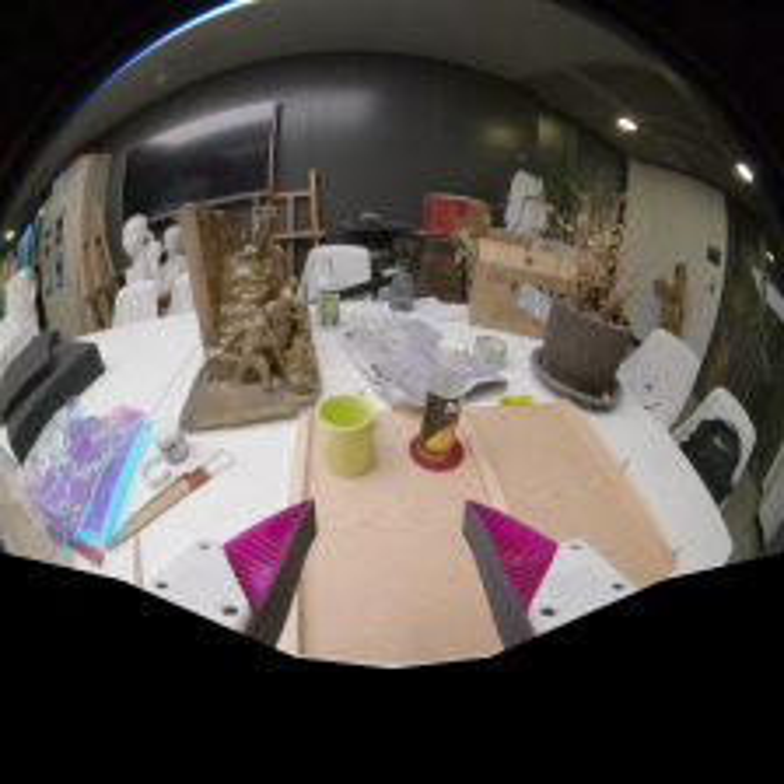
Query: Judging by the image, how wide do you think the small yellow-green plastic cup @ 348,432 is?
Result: ~7 cm
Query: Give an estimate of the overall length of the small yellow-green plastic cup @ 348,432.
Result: ~11 cm
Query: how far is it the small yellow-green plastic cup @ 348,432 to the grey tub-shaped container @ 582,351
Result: ~52 cm
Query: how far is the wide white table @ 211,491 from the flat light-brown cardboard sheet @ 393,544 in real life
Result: ~27 cm
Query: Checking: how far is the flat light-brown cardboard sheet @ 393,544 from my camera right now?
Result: ~34 cm
